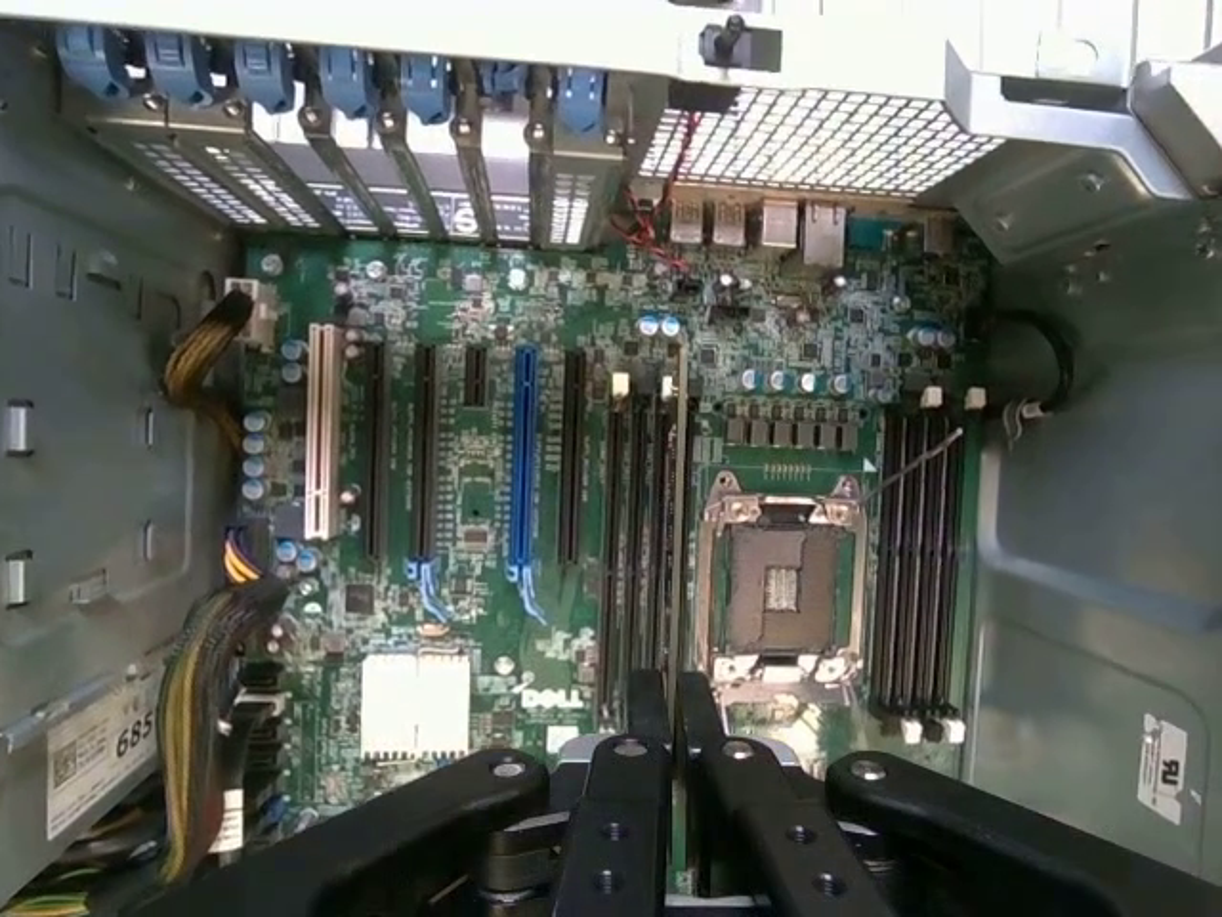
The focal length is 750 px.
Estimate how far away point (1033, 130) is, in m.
0.197
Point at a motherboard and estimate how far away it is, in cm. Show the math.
Pixel: (541, 476)
Opposite edges: (265, 528), (971, 503)
Size in the image = √((971 − 265)² + (528 − 503)²) = 706 px
Physical size ≈ 30.8 cm
Depth = focal length × physical size ÷ size in the image = 750 × 30.8 ÷ 706 = 32.7 cm
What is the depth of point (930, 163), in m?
0.256
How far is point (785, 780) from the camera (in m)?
0.098
